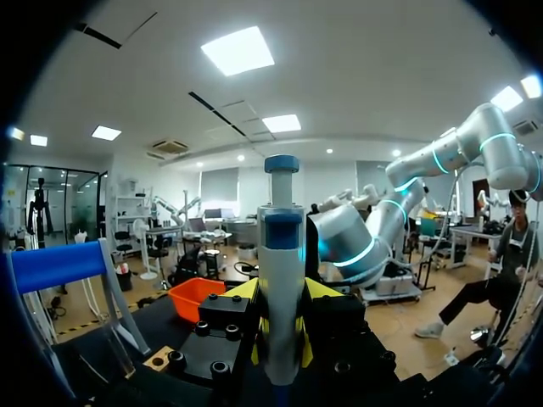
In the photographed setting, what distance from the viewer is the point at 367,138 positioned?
3.286 metres

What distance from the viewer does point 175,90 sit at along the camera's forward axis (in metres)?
1.616

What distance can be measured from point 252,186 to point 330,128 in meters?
3.170

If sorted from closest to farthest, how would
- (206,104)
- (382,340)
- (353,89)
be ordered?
1. (382,340)
2. (353,89)
3. (206,104)

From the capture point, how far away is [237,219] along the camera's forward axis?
5.666 metres

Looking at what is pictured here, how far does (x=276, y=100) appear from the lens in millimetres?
2237

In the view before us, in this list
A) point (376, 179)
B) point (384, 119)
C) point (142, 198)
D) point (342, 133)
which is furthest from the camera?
point (376, 179)

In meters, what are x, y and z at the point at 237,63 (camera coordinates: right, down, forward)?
(-0.431, -1.534, 1.337)

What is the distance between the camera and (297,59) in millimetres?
1388

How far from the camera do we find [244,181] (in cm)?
563.2

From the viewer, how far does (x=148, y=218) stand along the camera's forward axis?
401.6cm

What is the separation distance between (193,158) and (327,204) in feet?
13.263

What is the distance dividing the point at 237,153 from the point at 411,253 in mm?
4310

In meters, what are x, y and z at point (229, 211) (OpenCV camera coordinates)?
(-1.634, -0.029, 5.691)

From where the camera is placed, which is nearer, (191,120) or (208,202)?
(191,120)

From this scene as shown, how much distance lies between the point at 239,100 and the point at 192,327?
2.639 meters

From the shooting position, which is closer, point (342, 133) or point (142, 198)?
point (342, 133)

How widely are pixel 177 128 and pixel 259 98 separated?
1693 millimetres

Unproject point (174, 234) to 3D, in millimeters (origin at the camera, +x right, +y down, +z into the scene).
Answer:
(-2179, 454, 3248)

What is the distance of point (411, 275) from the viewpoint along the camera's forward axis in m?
1.558

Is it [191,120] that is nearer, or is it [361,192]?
[191,120]

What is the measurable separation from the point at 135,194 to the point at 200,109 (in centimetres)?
303.5

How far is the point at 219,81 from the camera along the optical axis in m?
1.672
